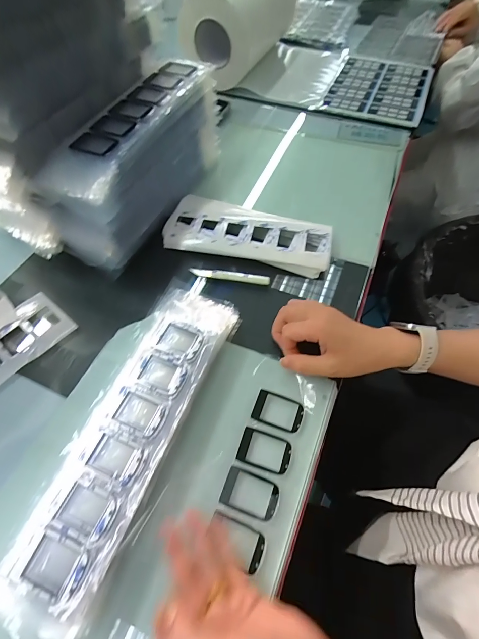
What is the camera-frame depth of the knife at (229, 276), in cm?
44.3
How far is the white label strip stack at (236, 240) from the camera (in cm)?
47.1
